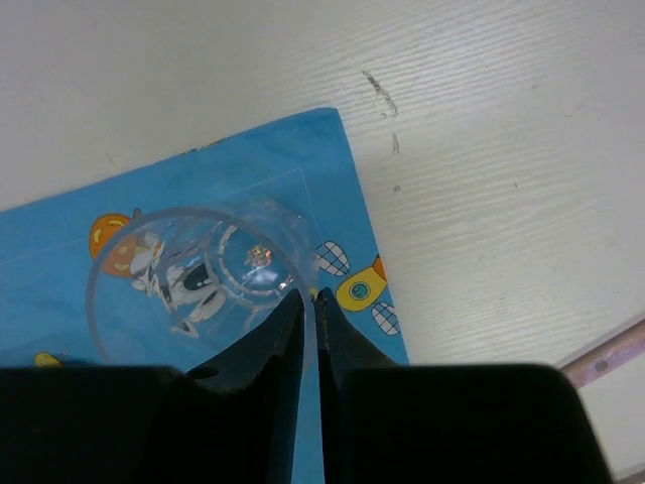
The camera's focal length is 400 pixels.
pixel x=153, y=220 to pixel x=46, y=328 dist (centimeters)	10.5
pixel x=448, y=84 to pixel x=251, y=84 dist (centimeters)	10.2
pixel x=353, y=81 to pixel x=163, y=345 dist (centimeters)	18.9
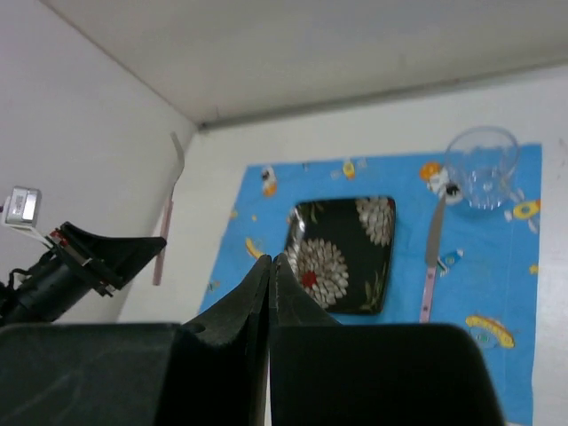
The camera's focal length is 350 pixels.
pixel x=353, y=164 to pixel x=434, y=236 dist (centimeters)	20.5
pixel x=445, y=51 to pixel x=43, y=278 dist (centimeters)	65.6
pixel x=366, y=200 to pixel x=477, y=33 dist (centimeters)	30.4
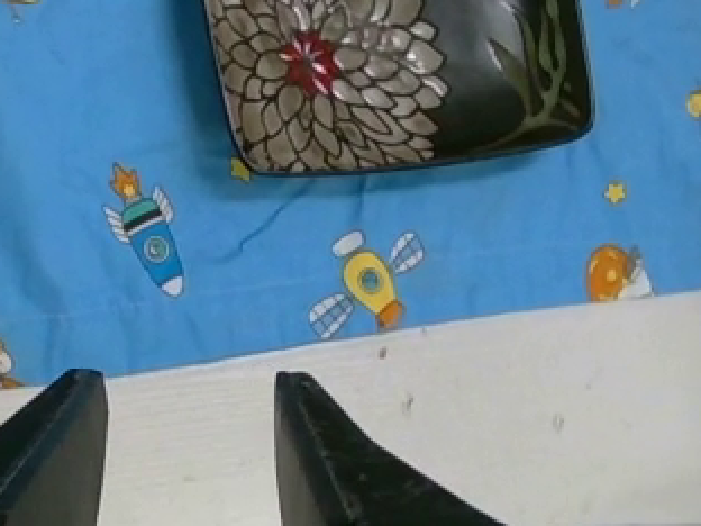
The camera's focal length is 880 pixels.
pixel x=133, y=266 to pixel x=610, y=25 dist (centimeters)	28.9
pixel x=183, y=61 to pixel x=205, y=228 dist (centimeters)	6.9
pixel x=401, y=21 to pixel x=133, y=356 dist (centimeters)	19.4
